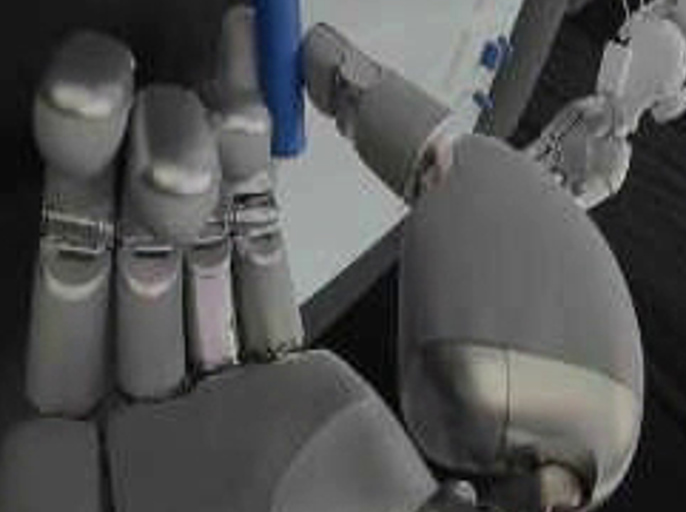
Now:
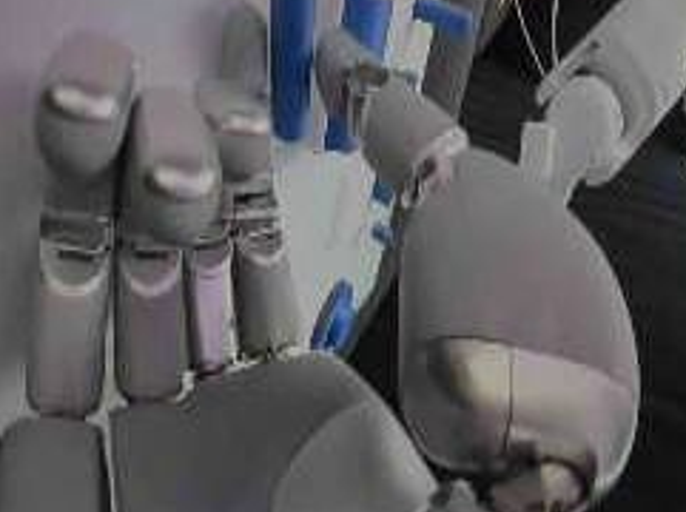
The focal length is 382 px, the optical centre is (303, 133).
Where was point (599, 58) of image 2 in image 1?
[676, 8]
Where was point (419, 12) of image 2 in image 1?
out of view
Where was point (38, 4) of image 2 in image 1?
out of view
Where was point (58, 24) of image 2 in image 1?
out of view
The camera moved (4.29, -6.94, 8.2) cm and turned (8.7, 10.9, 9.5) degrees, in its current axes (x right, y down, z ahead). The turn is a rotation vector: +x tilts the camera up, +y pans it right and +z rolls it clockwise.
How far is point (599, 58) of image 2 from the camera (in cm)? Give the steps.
In image 1: (676, 8)
Lens distortion: too large to triangulate
Depth by eye ≈ 33.2 cm
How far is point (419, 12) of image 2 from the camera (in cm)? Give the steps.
In image 1: out of view, so can't triangulate
Depth by eye ≈ 25.7 cm
